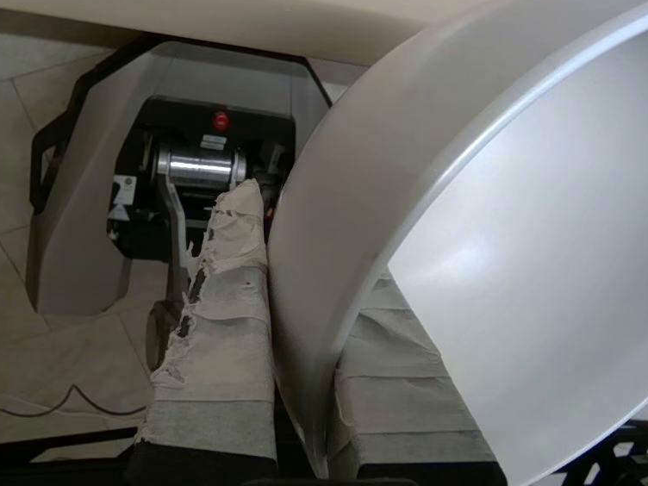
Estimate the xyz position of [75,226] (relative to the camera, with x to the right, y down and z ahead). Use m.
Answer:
(-0.440, -0.030, 0.940)

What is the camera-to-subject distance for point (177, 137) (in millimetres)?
946

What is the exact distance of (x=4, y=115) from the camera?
1.017m

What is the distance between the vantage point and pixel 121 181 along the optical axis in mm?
969

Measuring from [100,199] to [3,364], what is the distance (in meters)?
0.765

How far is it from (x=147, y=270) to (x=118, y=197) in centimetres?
39.7

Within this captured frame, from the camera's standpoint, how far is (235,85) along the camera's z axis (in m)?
0.889

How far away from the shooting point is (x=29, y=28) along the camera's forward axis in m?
0.941

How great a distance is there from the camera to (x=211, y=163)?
101.4 cm

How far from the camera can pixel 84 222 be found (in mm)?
942

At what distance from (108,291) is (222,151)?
35.8 cm

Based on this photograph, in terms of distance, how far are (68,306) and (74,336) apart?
0.414 metres

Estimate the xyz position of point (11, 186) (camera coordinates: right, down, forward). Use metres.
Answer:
(-0.664, -0.120, 1.108)

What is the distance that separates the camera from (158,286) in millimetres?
1382

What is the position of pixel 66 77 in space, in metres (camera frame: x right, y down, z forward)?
(-0.494, -0.320, 1.016)

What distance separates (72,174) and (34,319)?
633 millimetres

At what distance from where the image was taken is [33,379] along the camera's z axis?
57.18 inches
